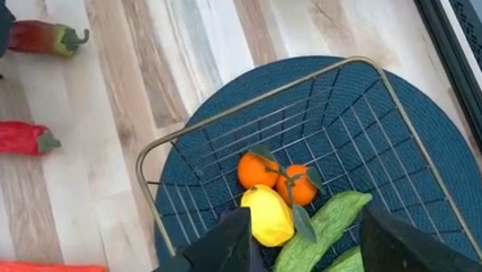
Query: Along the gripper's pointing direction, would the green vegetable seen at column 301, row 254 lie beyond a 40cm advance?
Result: no
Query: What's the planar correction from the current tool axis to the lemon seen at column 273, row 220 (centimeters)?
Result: left: 1.0 / down: 12.6
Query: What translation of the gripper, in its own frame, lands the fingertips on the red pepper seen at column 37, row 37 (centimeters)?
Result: left: 27.2 / up: 4.0 / forward: 32.9
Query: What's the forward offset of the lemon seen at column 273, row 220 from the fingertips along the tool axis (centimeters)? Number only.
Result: 21.9
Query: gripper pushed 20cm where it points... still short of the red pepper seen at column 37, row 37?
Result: yes
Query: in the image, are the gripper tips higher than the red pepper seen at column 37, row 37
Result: no
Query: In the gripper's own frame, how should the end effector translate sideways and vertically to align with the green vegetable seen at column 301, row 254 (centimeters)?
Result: right: 1.8 / down: 16.0
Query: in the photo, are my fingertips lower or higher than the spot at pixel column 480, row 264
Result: higher
